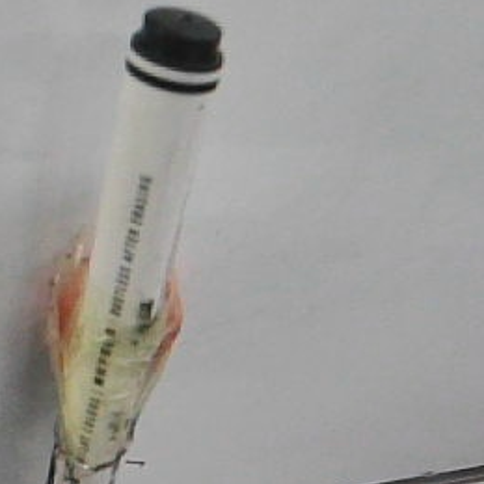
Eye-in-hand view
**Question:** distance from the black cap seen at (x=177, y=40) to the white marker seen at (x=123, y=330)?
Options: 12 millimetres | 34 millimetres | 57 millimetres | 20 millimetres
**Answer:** 57 millimetres

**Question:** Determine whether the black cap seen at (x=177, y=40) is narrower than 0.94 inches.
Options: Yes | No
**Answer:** Yes

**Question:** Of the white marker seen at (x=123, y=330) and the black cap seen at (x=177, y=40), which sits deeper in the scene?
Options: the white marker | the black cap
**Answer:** the white marker

